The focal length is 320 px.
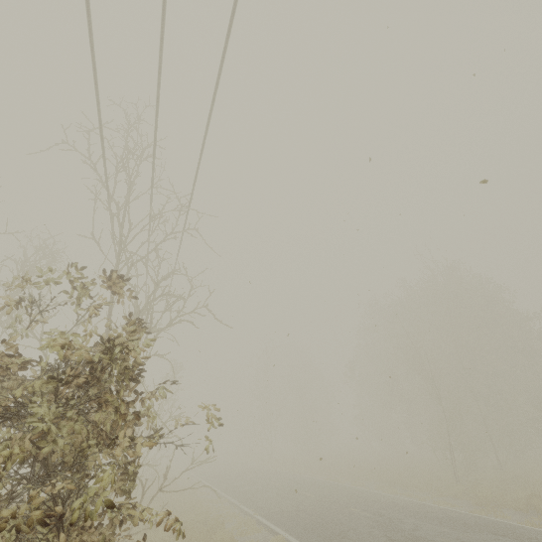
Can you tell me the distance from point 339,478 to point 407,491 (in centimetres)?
639

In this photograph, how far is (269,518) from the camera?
14.2m

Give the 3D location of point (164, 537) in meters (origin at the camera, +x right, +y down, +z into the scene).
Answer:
(-3.80, 9.55, 12.12)

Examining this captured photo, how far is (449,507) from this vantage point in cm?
1470

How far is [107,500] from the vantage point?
242 cm

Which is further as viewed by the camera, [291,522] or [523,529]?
[291,522]

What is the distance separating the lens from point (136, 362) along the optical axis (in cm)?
386

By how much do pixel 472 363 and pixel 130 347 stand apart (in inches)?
1211

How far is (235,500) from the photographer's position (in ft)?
60.2

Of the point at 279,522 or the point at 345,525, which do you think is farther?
the point at 279,522

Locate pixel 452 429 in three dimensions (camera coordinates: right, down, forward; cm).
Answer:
(1093, 947, 1943)

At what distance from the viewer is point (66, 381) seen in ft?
10.5

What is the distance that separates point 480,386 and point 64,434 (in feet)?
91.6

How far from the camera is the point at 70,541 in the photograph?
3.51 metres

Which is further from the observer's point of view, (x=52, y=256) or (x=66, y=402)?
(x=52, y=256)

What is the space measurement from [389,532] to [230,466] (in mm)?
28272

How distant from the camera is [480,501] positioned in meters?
14.6

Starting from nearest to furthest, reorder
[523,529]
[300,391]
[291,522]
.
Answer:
[523,529] → [291,522] → [300,391]

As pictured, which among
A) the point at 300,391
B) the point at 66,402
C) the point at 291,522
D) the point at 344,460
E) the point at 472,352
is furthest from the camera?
the point at 300,391

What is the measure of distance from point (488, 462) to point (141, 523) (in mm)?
24942

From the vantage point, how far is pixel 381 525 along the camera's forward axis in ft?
38.8
